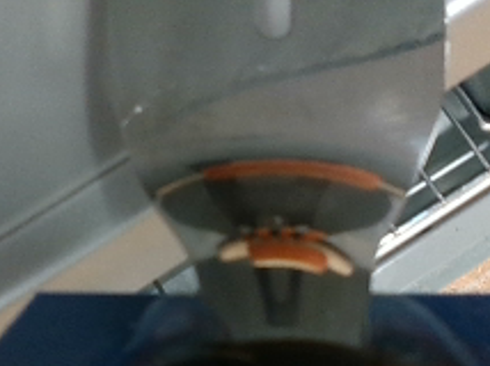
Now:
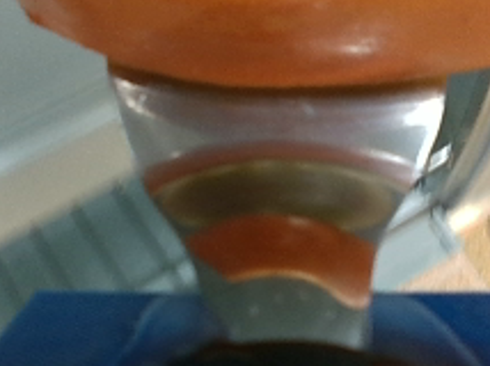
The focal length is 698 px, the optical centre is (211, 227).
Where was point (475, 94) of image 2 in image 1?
out of view
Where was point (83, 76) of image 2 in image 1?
[117, 176]
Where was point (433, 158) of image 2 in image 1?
out of view
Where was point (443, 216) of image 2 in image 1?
out of view
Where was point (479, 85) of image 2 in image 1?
out of view
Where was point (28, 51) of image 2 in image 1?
[35, 138]
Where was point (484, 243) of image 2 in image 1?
out of view
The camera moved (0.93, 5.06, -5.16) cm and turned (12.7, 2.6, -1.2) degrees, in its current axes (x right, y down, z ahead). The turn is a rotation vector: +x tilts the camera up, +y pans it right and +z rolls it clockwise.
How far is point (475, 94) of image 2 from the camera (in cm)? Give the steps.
In image 1: out of view, so can't triangulate
Estimated depth ~ 26.4 cm
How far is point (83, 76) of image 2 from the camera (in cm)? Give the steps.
In image 1: (117, 176)
Lens distortion: small
Corrected for the turn = (117, 176) rotated by (-12.7, -2.6, 1.2) degrees = (83, 329)
Disparity in y = 329 - 76 = 253 px
Pixels from centre = 329 - 227 = 102 px
Depth = (focal length * move down - pixels from centre * move ahead) / disparity = (698 * 5.06 - 102 * (-5.16)) / 253 = (3531.88 - (-526.32)) / 253 = 4058.2 / 253 = 16.0 cm
